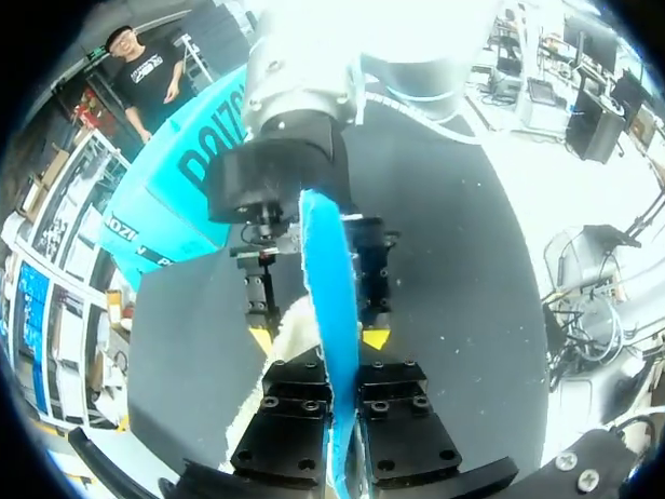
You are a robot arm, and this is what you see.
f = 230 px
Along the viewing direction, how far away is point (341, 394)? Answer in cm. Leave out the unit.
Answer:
7.8
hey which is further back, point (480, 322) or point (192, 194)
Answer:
point (192, 194)
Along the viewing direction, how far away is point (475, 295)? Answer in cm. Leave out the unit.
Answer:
21.0
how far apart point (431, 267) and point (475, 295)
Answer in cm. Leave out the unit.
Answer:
6.3
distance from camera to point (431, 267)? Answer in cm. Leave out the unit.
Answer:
24.8
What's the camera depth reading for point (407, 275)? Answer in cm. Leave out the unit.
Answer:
25.1
